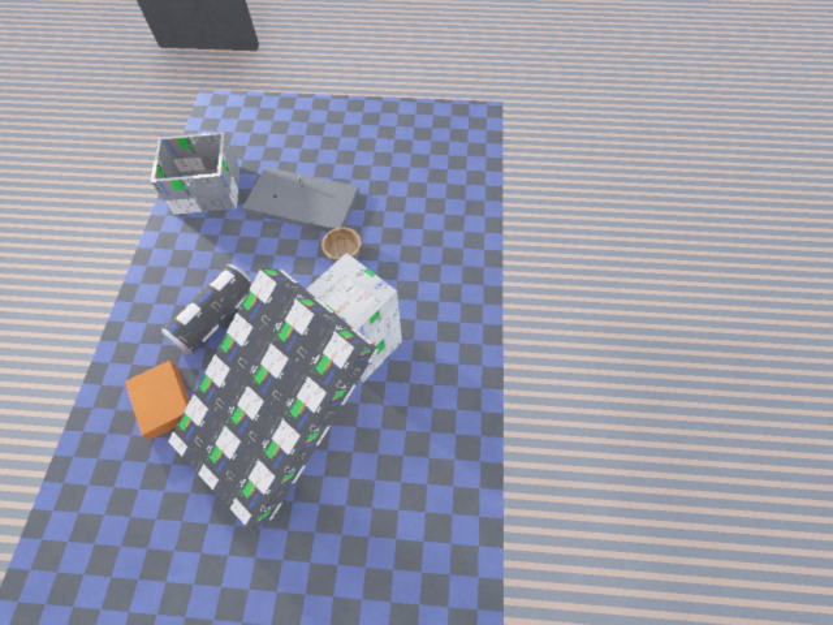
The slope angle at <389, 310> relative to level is 90 deg.
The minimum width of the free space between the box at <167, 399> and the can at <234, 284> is 2.1 cm.
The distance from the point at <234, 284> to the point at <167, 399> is 17.7 cm.
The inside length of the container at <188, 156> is 9.6 cm.
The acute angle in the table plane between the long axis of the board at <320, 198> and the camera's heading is 73 deg.
